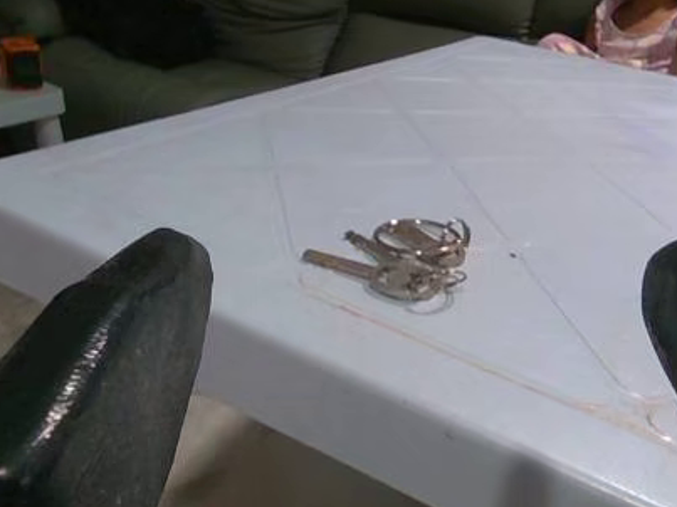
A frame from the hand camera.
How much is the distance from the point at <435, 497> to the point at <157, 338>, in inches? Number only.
6.5
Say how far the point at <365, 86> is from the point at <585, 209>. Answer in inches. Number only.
10.7
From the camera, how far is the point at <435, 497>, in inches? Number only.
8.7
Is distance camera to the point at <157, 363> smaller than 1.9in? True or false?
False.
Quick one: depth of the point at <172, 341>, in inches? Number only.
3.4
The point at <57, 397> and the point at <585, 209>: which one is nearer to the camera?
point at <57, 397>
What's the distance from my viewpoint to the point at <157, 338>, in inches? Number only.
3.1
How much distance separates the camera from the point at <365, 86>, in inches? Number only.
23.7
